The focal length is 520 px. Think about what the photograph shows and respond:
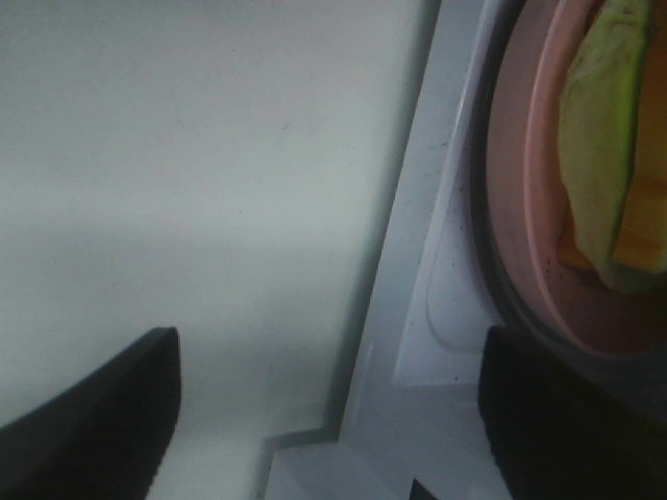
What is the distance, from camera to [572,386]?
0.297 feet

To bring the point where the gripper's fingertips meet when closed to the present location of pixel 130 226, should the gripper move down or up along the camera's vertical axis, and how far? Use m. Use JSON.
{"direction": "up", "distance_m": 0.033}

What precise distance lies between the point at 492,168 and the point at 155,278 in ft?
0.465

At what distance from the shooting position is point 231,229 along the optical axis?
22.8 centimetres

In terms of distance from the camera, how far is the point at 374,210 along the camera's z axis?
261 millimetres

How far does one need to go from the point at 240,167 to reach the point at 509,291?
14.1 centimetres

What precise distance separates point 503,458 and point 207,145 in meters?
0.160

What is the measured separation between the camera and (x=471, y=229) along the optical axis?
0.241m

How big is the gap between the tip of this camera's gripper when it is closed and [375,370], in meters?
0.112

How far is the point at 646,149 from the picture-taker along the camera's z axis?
22.2cm

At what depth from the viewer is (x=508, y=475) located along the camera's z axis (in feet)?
0.354

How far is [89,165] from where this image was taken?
0.640 ft

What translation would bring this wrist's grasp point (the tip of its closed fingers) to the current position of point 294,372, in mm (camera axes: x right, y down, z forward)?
(-19, 39, 139)

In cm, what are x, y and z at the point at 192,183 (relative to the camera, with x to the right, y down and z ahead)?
(-5.8, -1.9, 21.5)

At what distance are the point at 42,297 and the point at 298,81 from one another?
13.4 cm

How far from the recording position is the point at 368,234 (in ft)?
0.862

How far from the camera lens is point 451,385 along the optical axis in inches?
9.74

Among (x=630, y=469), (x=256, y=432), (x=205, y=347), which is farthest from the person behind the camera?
(x=256, y=432)

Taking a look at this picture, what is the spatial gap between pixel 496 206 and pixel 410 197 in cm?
4.0

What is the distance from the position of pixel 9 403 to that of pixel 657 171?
0.892 ft

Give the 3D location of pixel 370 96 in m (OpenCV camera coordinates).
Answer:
(0.018, -0.063, 0.247)

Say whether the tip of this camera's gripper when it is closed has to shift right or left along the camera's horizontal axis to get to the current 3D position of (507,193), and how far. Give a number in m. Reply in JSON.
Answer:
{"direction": "right", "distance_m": 0.064}

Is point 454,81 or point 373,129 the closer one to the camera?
point 454,81

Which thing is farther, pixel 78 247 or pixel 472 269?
pixel 472 269

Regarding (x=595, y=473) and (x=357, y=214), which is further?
(x=357, y=214)

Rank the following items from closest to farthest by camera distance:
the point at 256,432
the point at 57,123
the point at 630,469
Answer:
the point at 630,469 → the point at 57,123 → the point at 256,432

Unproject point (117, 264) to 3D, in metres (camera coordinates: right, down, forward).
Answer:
(-0.085, 0.013, 0.207)
